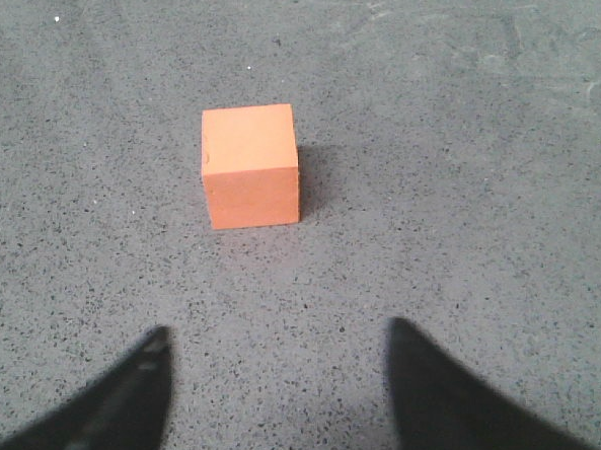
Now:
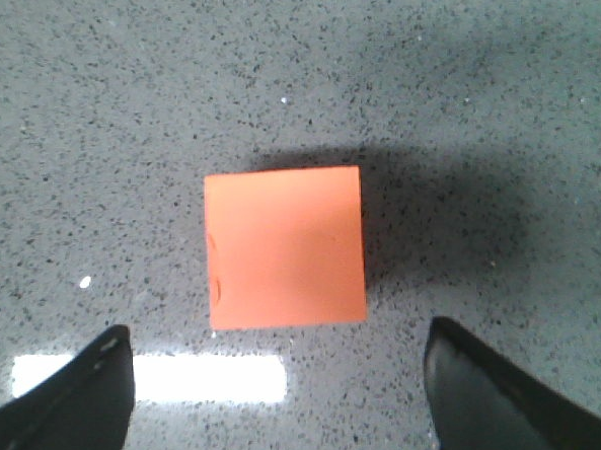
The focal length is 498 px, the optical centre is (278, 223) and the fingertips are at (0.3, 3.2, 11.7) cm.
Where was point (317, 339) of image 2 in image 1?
[275, 245]
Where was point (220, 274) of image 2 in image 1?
[209, 150]
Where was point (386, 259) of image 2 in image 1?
[320, 199]
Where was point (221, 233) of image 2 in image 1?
[211, 133]
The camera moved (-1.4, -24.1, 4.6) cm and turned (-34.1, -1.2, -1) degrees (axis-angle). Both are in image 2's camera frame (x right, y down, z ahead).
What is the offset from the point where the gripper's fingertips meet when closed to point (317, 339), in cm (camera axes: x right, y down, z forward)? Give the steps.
Same point in image 1: (275, 245)
Lens distortion: small
With the camera's turn undone = (275, 245) rotated by (34.1, 1.2, 1) degrees = (289, -83)
Parallax in y = -83 - 339 = -422 px
Pixels from centre = -83 - 223 = -306 px
Depth = (focal length * move down - pixels from centre * move ahead) / parallax = (498 * (-24.1) - (-306) * 4.6) / (-422) = (-12001.8 - (-1407.6)) / (-422) = -10594.2 / (-422) = 25.1 cm
Right of the camera = (x - centre x) * depth / focal length = (317 - 278) * 25.1 / 498 = 2.0 cm
Down from the camera = (y - centre y) * depth / focal length = (339 - 223) * 25.1 / 498 = 5.8 cm
From the fingertips = (right, down, depth) - fingertips = (2.0, 5.8, 25.1) - (0.3, 3.2, 11.7) = (1.7, 2.6, 13.4) cm
Would the fingertips close on that exact spot? no
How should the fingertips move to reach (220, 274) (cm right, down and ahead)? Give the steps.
Same point in image 1: (209, 150)
Lens distortion: small
With the camera's turn undone = (209, 150) rotated by (34.1, 1.2, 1) degrees = (203, -233)
Parallax in y = -233 - 274 = -507 px
Pixels from centre = -233 - 223 = -456 px
Depth = (focal length * move down - pixels from centre * move ahead) / parallax = (498 * (-24.1) - (-456) * 4.6) / (-507) = (-12001.8 - (-2097.6)) / (-507) = -9904.2 / (-507) = 19.5 cm
Right of the camera = (x - centre x) * depth / focal length = (220 - 278) * 19.5 / 498 = -2.3 cm
Down from the camera = (y - centre y) * depth / focal length = (274 - 223) * 19.5 / 498 = 2.0 cm
From the fingertips = (right, down, depth) - fingertips = (-2.3, 2.0, 19.5) - (0.3, 3.2, 11.7) = (-2.6, -1.2, 7.8) cm
Would the fingertips close on that exact spot? no
